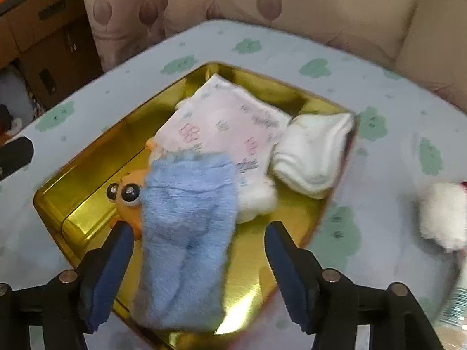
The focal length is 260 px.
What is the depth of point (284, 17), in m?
0.401
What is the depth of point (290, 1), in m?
0.366
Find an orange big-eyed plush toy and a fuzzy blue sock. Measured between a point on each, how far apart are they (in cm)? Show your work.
Orange big-eyed plush toy: pixel (125, 193), depth ≈ 16.5 cm
Fuzzy blue sock: pixel (189, 192), depth ≈ 14.0 cm
Gap in the image plane ≈ 4.4 cm
Depth gap = 16.5 - 14.0 = 2.5 cm
Total distance = √(gap in the image plane² + depth gap²) = √(4.4² + 2.5²) = 5.1 cm
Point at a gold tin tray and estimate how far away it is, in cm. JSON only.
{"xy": [72, 204], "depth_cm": 20.2}
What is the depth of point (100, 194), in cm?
22.0
